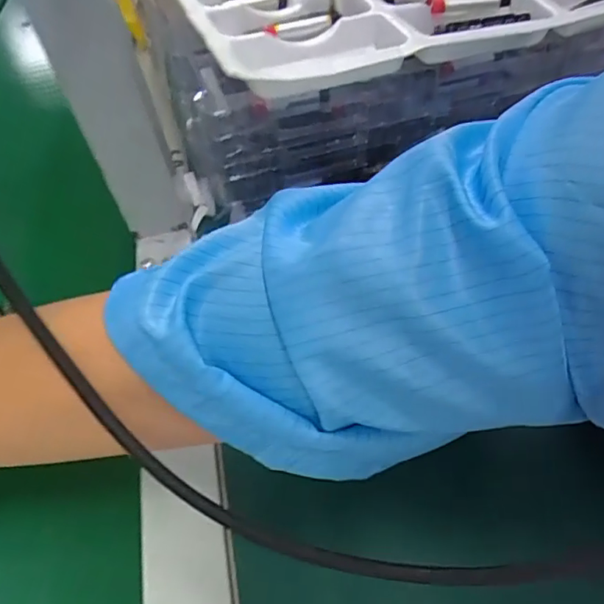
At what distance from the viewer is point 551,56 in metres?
0.372

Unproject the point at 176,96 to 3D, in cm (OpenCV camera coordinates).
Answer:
(-9.1, -15.1, 39.6)

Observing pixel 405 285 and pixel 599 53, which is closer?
pixel 405 285

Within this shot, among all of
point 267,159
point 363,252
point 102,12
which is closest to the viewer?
point 363,252

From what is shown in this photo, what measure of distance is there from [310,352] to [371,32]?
0.248 meters

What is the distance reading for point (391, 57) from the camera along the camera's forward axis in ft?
0.980

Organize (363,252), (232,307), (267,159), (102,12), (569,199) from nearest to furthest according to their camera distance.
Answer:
(569,199) → (363,252) → (232,307) → (102,12) → (267,159)

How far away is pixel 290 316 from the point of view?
0.593ft

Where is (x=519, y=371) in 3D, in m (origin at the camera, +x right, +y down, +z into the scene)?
(0.071, 0.023, 0.164)

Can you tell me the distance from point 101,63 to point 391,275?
23.0 cm

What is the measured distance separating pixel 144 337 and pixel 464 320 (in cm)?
11.0

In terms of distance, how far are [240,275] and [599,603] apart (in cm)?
21.9

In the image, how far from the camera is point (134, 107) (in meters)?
0.327

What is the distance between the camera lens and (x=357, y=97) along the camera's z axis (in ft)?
1.119

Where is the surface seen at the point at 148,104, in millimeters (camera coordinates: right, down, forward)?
(-92, -120, 331)

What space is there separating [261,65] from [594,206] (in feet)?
0.814

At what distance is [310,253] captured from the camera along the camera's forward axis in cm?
17.9

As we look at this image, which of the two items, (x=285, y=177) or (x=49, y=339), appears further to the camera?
(x=285, y=177)

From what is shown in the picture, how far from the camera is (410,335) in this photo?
170 mm

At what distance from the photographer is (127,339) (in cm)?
19.6

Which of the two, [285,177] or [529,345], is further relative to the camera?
[285,177]

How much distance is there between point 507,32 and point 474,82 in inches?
2.41

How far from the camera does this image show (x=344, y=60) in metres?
0.343
